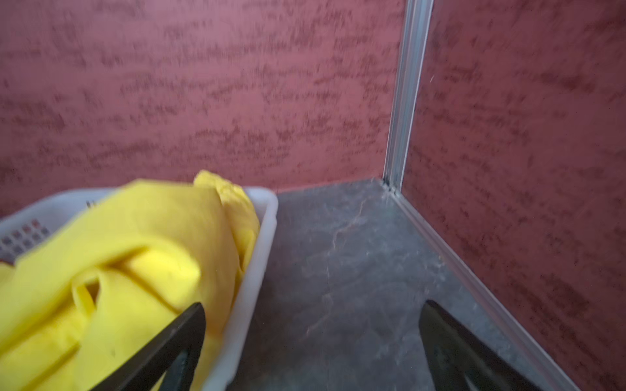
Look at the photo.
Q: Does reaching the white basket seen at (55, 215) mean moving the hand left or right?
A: Confirmed: left.
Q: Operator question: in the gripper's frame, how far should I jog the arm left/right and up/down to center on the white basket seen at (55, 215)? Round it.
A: Move the gripper 36 centimetres left and 8 centimetres down.
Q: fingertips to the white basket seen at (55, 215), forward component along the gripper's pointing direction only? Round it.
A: Around 21 centimetres forward.
